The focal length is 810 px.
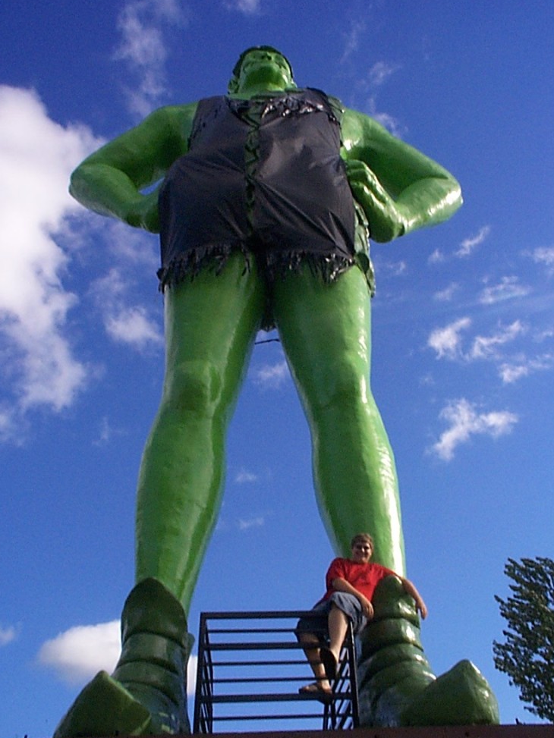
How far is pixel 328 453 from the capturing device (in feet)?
10.7

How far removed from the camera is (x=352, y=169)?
13.7 feet

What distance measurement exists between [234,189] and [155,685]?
238 cm

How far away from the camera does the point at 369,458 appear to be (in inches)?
126

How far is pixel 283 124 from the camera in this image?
4.36 meters

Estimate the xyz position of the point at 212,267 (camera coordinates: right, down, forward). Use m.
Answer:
(-0.30, -0.48, 3.83)

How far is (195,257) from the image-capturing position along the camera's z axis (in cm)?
384

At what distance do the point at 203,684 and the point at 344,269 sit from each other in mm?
2046

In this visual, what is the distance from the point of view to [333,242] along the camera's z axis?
3.90 metres

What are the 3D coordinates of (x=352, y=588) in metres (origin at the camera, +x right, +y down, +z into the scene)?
(0.25, 0.74, 2.72)

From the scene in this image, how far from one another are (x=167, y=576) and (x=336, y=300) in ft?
5.08

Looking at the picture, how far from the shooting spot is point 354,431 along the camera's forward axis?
129 inches

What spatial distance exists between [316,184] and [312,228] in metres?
0.28

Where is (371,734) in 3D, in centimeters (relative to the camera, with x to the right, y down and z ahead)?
(22, 86, 191)

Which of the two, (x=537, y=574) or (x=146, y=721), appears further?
(x=537, y=574)

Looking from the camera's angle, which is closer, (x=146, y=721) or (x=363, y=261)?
(x=146, y=721)

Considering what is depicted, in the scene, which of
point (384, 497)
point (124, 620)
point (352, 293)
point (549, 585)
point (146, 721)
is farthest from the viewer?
point (549, 585)

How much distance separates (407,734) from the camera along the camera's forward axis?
192 cm

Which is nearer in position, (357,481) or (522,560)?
(357,481)

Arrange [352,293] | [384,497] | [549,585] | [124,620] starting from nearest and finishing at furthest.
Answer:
[124,620] < [384,497] < [352,293] < [549,585]

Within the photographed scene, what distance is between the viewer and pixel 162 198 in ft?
13.5

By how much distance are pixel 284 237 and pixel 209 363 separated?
2.55ft

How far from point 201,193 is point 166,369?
3.03 ft
